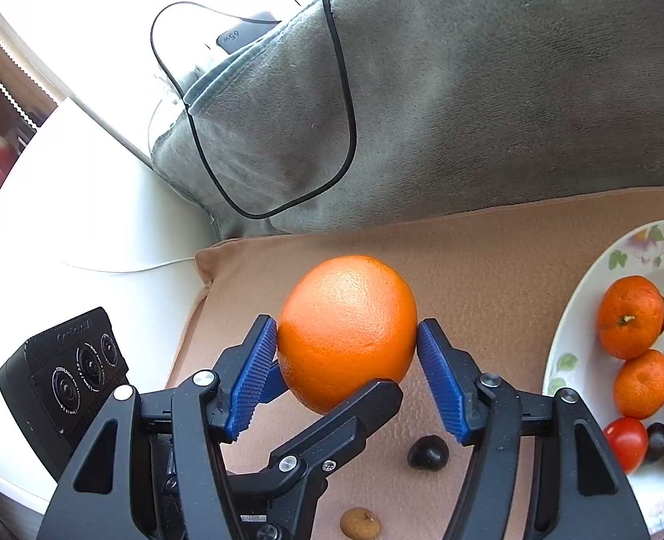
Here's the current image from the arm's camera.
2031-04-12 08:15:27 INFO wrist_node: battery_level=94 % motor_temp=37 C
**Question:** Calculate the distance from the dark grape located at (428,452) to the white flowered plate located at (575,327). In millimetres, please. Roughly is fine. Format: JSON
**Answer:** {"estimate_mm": 105}

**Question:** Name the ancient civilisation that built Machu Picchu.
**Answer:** Machu Picchu was built by the Inca civilisation.

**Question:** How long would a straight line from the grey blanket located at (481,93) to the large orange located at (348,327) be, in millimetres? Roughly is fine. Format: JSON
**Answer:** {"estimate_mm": 121}

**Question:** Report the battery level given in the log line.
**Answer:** 94 %

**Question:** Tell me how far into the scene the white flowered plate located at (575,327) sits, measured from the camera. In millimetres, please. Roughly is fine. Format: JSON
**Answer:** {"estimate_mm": 107}

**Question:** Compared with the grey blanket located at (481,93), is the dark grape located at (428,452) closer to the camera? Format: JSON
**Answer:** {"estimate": false}

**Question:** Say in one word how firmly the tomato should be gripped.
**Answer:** Gently

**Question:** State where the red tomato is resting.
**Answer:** On the flowered plate

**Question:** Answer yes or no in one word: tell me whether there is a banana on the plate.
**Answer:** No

